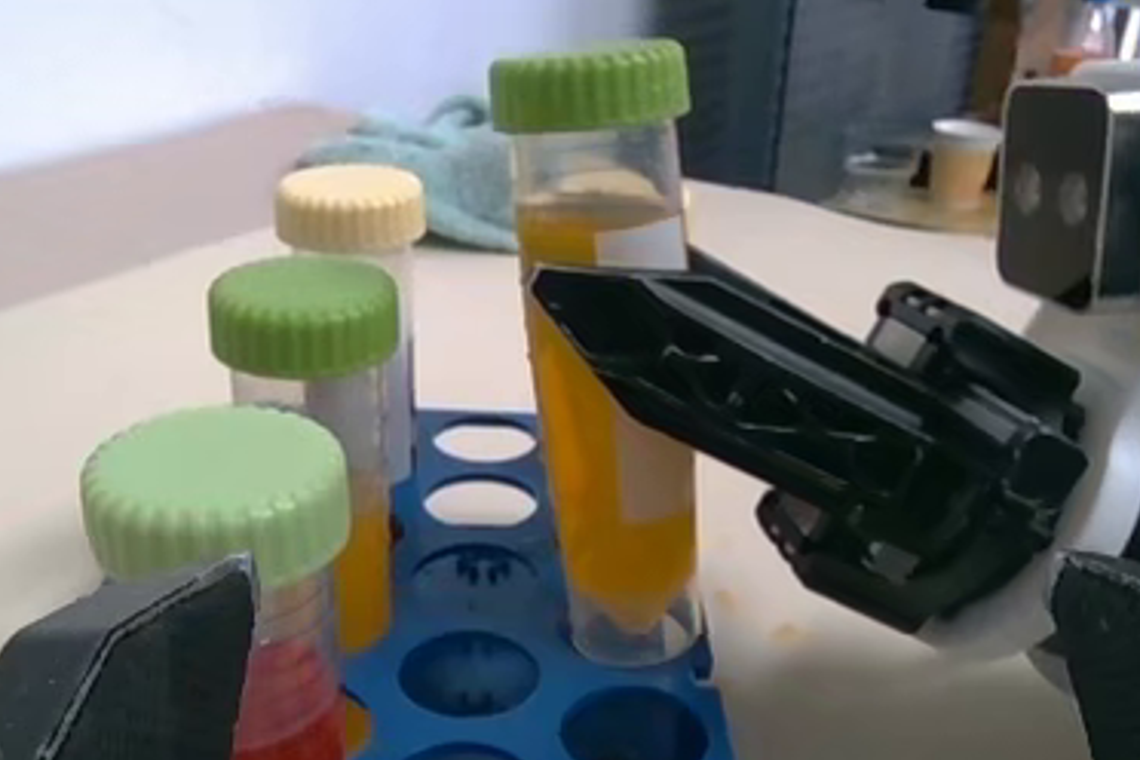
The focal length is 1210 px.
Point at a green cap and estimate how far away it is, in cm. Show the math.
Position in the image: (206, 485)
Edge pixels: (84, 497), (347, 497)
Apparent size = 347 − 84 = 263 px
True size ≈ 3.2 cm
Distance from the camera = focal length × true size ÷ apparent size = 1210 × 3.2 ÷ 263 = 14.7 cm
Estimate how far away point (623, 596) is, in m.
0.236
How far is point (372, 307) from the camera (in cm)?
21.2
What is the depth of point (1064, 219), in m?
0.222
